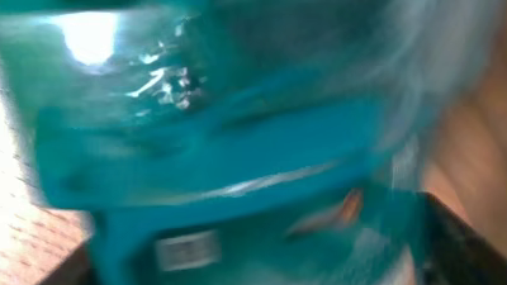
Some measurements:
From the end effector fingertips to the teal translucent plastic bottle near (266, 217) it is 3.5 centimeters.
